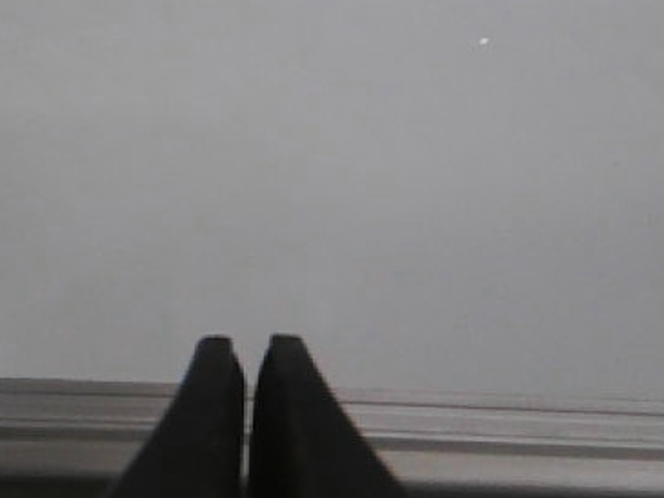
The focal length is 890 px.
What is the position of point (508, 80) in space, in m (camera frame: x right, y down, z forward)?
(0.039, -0.037, 0.201)

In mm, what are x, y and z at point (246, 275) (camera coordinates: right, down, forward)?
(-19, 6, 196)

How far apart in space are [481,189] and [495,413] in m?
0.047

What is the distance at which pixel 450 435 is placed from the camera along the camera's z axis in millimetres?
193

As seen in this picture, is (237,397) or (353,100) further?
(353,100)

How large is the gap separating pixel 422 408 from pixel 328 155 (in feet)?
0.186

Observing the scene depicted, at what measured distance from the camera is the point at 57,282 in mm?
193

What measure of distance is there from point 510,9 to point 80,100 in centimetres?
9.9

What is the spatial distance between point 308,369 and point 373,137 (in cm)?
10.3

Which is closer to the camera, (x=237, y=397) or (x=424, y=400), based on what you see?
(x=237, y=397)

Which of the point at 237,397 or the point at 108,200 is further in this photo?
the point at 108,200

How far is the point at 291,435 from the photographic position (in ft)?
0.296

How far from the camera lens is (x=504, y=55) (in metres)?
0.201

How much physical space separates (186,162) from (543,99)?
8.0 cm

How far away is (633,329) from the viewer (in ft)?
0.655

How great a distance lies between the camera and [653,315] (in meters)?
0.200

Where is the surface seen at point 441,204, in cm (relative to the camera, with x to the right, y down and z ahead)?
(2.4, -1.0, 19.9)

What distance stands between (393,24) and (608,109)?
0.165 feet

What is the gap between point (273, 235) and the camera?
0.644ft

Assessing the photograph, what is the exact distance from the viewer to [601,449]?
0.195m

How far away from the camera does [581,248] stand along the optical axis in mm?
200
